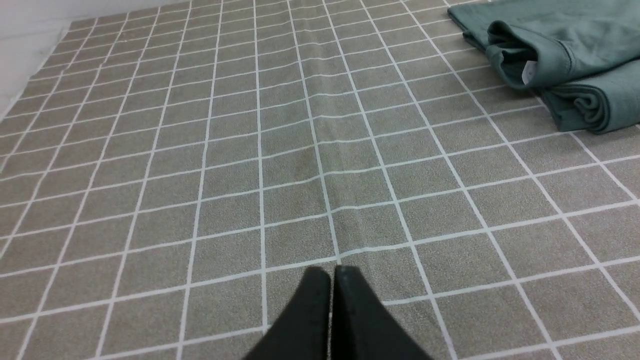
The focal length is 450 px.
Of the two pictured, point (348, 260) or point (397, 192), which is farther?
point (397, 192)

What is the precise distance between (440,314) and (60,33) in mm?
675

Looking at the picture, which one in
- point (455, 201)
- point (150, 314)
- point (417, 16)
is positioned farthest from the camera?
point (417, 16)

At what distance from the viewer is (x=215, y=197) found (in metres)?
0.347

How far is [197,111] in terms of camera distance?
0.448 meters

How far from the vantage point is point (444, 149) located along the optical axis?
35.3 cm

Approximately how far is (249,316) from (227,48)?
0.381 meters

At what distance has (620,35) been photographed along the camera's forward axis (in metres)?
0.382

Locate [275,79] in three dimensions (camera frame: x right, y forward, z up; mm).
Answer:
(-49, 475, 112)

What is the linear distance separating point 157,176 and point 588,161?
12.99 inches

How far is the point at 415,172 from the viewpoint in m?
0.337

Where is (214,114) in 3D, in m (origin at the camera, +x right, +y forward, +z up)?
(-0.105, 0.440, 0.070)

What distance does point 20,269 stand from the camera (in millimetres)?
317

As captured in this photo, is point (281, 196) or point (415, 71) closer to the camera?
point (281, 196)

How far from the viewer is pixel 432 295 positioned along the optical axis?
25.7cm

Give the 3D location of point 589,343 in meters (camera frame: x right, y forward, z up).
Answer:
(0.132, 0.225, -0.078)

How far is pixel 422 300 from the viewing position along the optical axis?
0.255 metres

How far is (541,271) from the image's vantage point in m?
0.259

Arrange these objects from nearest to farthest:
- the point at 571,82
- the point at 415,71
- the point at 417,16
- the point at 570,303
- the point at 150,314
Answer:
the point at 570,303, the point at 150,314, the point at 571,82, the point at 415,71, the point at 417,16

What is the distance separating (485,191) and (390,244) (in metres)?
0.080

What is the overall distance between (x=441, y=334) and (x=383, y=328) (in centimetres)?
17.1

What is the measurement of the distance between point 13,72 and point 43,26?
0.506 feet

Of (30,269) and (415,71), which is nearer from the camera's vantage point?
(30,269)
